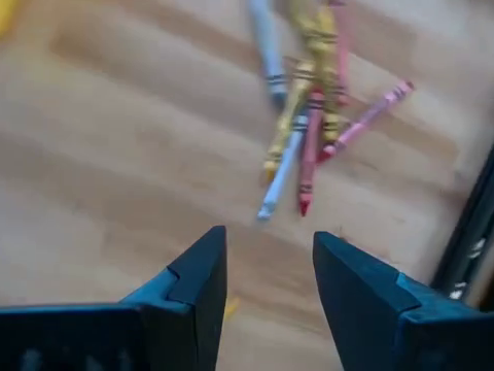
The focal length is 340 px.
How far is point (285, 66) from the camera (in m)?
0.238
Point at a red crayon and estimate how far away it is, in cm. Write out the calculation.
Pixel: (308, 164)
Opposite edges: (302, 214), (318, 88)
Span in pixels = sqrt((318 - 302)^2 + (214 - 88)^2) = 127 px
Actual span ≈ 9.2 cm
Distance from the camera = focal length * actual span / span in pixels = 340 * 9.2 / 127 = 24.6 cm
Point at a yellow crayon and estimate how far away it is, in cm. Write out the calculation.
Pixel: (304, 75)
Opposite edges: (267, 180), (310, 61)
Span in pixels = sqrt((310 - 267)^2 + (180 - 61)^2) = 127 px
Actual span ≈ 9.0 cm
Distance from the camera = focal length * actual span / span in pixels = 340 * 9.0 / 127 = 24.1 cm
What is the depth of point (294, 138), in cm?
24.1
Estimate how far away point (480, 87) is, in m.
0.263
